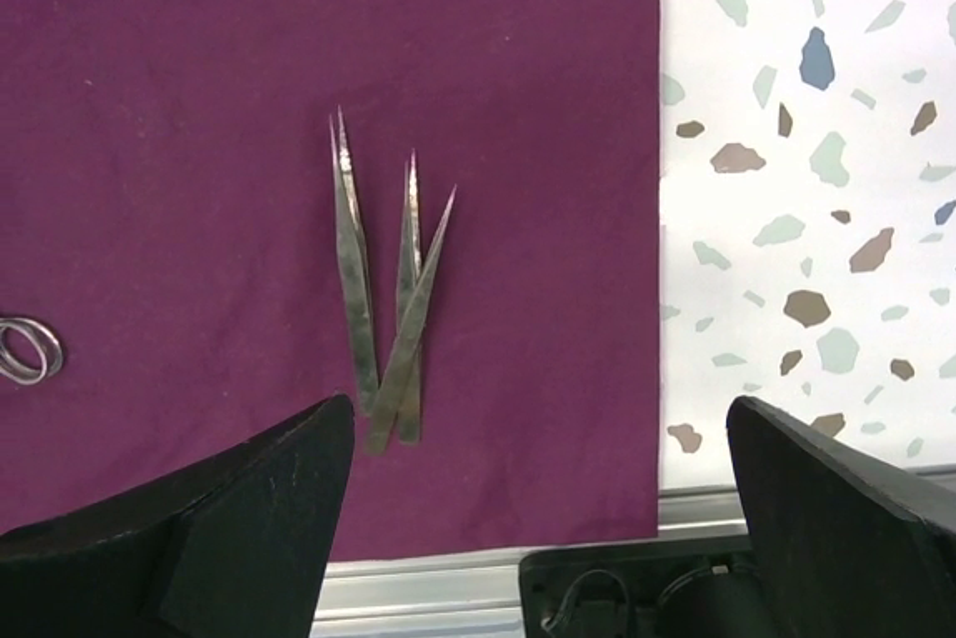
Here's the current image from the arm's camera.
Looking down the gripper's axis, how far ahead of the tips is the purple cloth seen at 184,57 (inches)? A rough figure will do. 5in.
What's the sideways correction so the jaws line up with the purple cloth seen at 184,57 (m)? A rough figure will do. Left 0.13m.
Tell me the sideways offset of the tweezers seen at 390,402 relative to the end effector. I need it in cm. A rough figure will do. Left 7cm.
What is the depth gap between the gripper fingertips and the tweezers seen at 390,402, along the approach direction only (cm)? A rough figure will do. 8cm.
